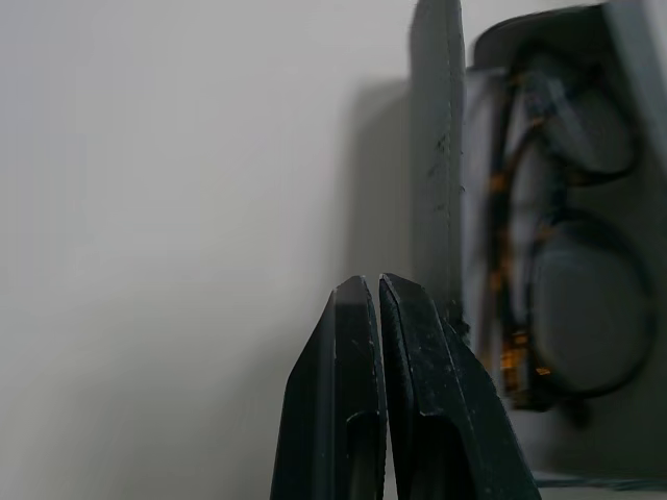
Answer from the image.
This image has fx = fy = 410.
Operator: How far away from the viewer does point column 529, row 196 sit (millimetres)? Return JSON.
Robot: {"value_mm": 144}
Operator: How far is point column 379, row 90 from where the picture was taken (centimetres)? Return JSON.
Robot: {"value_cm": 17}
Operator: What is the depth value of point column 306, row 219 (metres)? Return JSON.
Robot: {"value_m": 0.16}
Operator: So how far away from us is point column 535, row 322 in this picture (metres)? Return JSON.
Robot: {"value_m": 0.13}
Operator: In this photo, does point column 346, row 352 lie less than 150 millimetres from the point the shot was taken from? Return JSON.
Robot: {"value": true}
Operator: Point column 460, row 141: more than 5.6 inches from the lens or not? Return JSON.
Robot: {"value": false}
